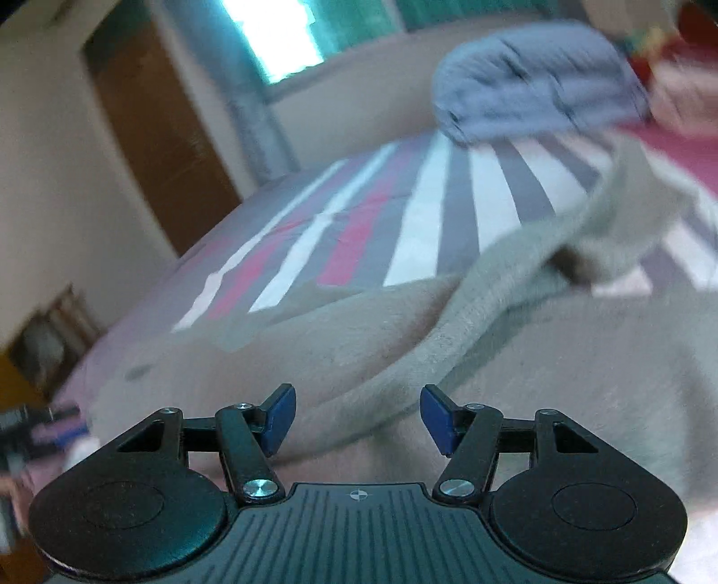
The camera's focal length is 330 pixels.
distance camera to the spot at [351, 203]: 594 mm
depth to the spot at [383, 174]: 687 mm
farther from camera (the spot at [217, 124] vs the spot at [238, 280]): the spot at [217, 124]
the spot at [217, 124] distance from the spot at [153, 175]: 636 mm
